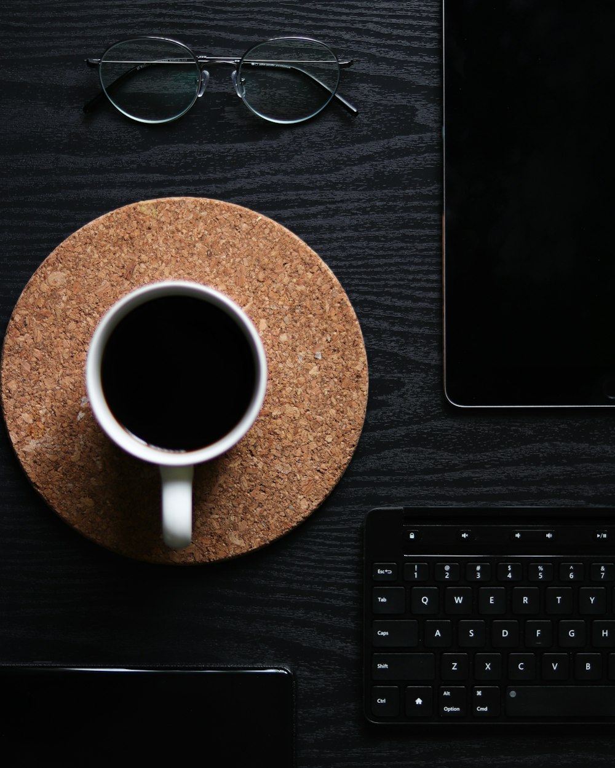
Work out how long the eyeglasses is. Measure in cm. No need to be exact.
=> 13 cm
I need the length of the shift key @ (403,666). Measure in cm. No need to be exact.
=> 3 cm
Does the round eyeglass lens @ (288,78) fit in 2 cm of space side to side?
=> No
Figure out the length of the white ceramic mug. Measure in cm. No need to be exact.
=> 12 cm
